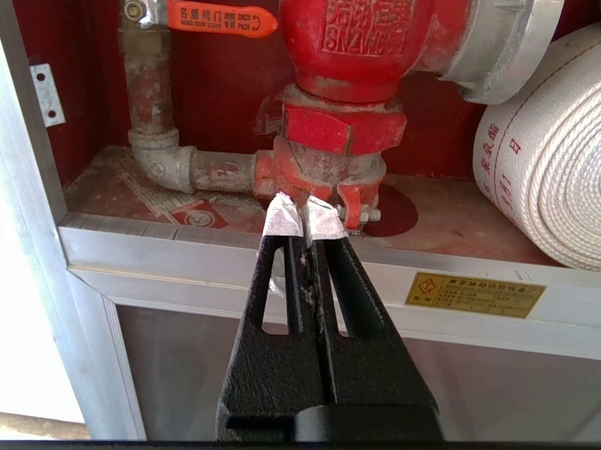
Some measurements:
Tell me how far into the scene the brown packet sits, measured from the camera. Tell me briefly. I can't find the brown packet in this picture.
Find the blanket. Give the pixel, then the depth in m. This photo doesn't show any blanket.
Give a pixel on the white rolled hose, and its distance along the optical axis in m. [584, 163], 0.288 m
